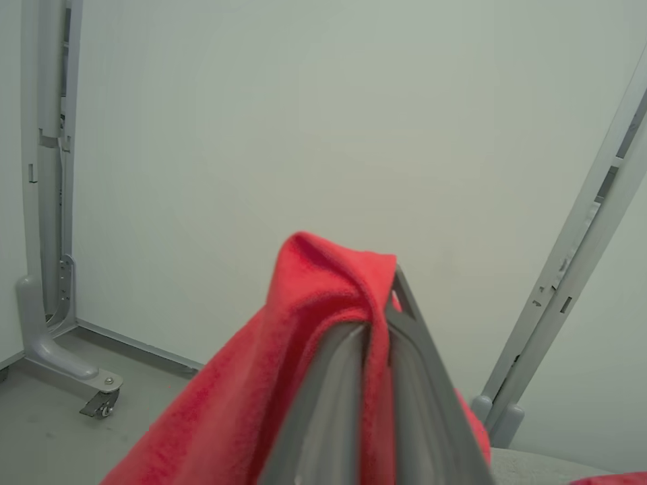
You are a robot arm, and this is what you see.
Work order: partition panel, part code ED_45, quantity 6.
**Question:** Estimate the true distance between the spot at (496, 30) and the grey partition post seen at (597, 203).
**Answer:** approx. 34.2 cm

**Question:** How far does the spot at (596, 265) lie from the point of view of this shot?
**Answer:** approx. 54.1 cm

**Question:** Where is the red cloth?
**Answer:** Between the gripper's fingers

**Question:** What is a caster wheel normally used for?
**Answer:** Rolling things along the floor

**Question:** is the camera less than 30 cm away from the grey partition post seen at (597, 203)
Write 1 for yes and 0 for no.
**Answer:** 0

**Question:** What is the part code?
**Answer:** The part code is ED_45.

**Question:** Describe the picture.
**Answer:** A gripper holds a red cloth in front of pale partition panels with grey frames, one standing on a caster wheel over a grey floor.

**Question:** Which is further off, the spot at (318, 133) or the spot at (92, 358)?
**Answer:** the spot at (92, 358)

